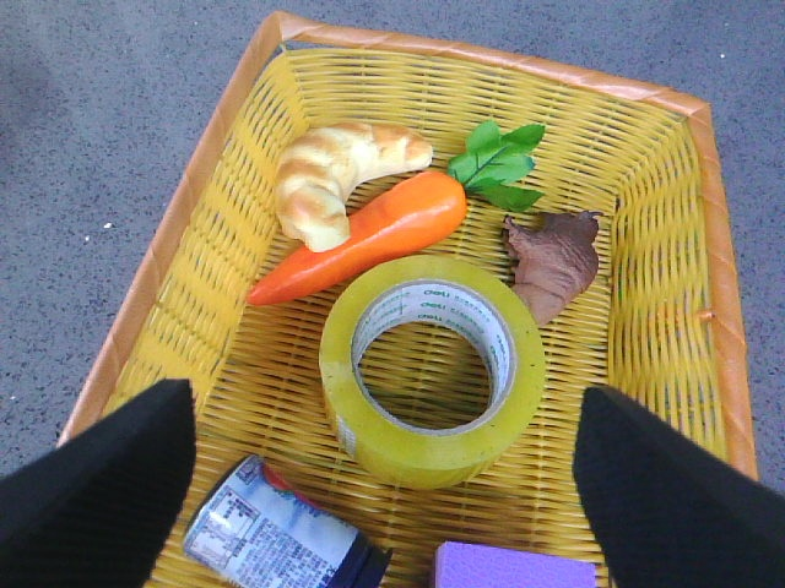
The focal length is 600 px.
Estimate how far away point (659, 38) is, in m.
0.501
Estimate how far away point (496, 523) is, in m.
0.305
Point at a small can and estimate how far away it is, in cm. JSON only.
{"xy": [258, 532], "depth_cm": 24.8}
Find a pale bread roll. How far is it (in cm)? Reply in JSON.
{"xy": [331, 159], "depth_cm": 34.8}
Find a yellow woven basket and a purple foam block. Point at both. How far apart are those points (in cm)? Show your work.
Yellow woven basket: pixel (628, 152), depth ≈ 40.0 cm
Purple foam block: pixel (464, 564), depth ≈ 24.0 cm
Difference in the image plane ≈ 23.4 cm
Depth difference = 40.0 - 24.0 = 16.0 cm
Total distance = √(difference in the image plane² + depth difference²) = √(23.4² + 16.0²) = 28.3 cm
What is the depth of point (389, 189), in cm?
38.5
